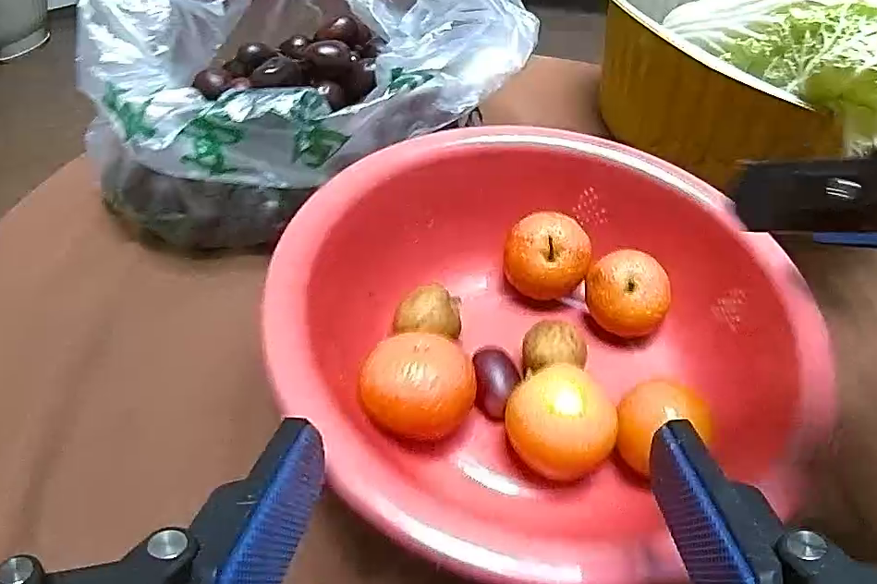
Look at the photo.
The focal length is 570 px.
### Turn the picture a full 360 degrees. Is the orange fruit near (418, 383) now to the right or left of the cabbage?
Left

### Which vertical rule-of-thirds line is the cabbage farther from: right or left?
Left

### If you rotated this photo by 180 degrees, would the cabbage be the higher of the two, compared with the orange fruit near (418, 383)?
No

